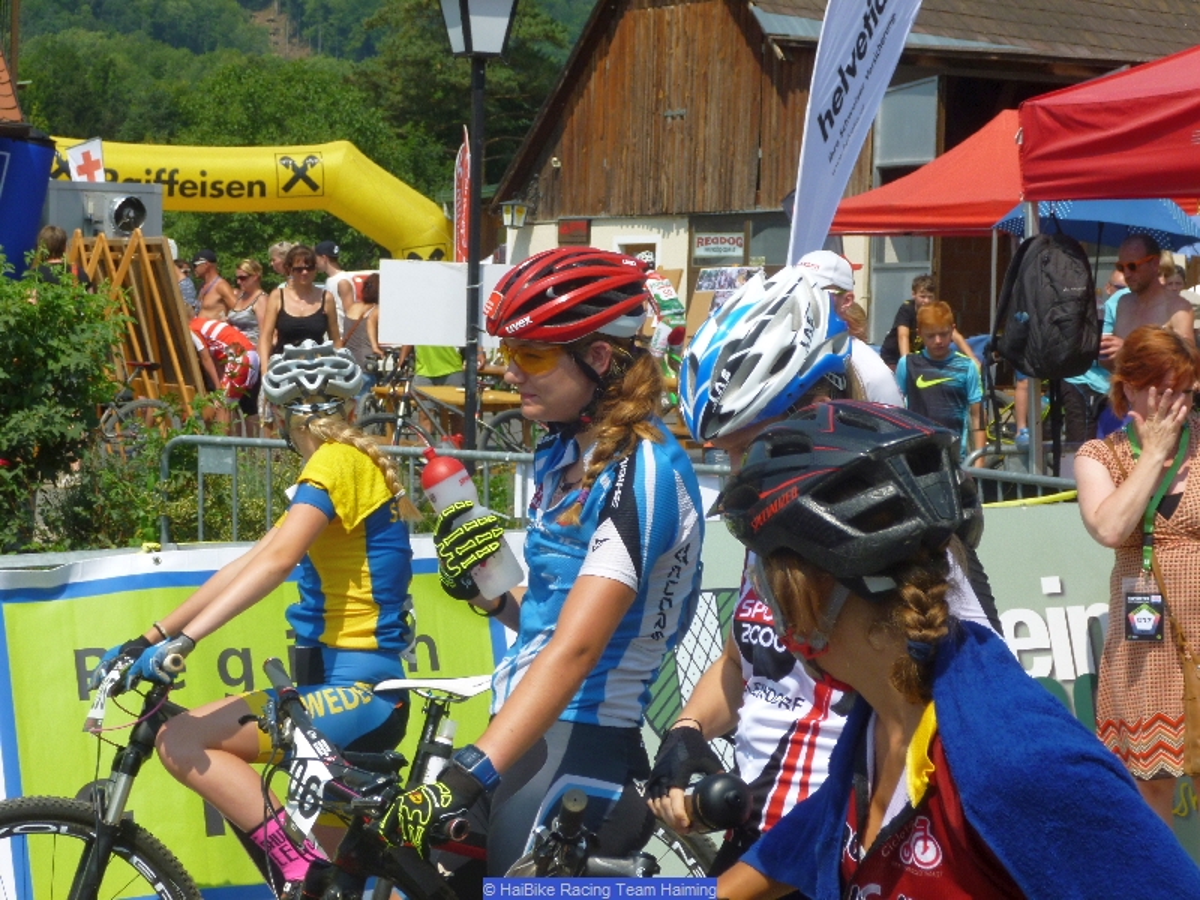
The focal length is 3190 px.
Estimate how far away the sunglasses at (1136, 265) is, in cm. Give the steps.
Endpoints: (1115, 266), (1158, 258)
Actual span ≈ 17.6 cm
Span in the image = √((1158 − 1115)² + (266 − 258)²) = 44 px
Depth = focal length × actual span ÷ span in the image = 3190 × 17.6 ÷ 44 = 1276.0 cm
